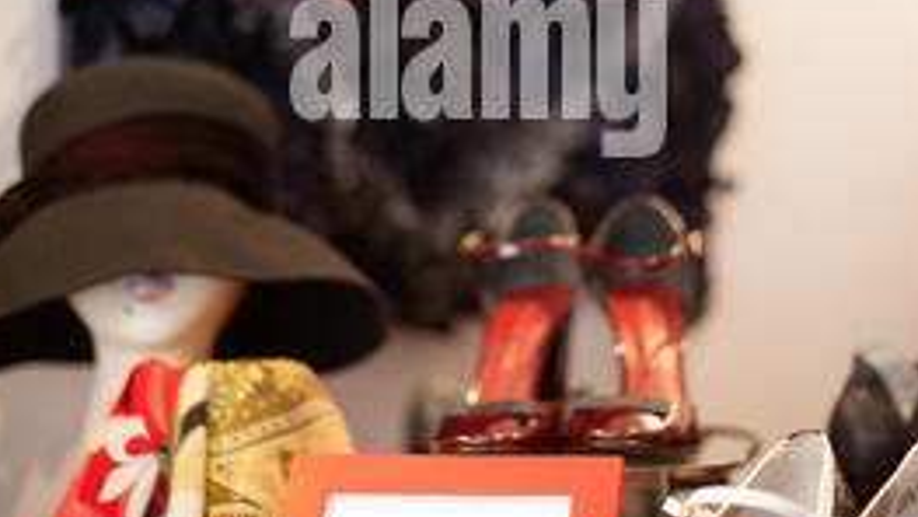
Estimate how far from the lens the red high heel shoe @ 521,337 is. 2.02 m
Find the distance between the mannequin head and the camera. 1.87 m
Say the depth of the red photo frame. 1.51 m
